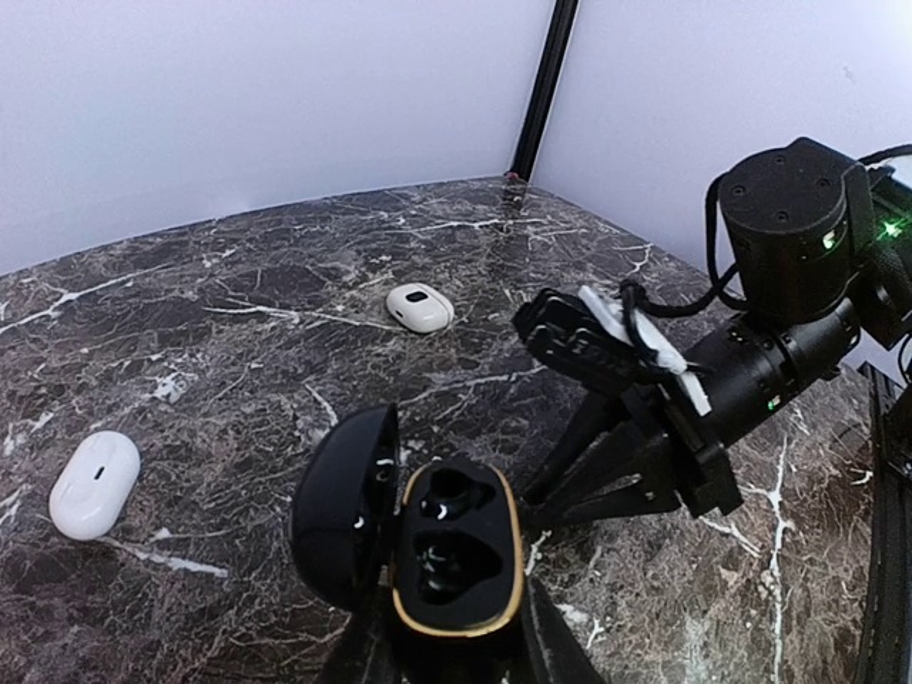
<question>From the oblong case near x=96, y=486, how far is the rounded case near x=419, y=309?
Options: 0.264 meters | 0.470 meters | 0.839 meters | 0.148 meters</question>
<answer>0.264 meters</answer>
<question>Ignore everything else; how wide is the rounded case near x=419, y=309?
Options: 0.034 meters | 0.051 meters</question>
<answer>0.051 meters</answer>
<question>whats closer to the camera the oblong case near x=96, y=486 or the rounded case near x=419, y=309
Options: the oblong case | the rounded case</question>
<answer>the oblong case</answer>
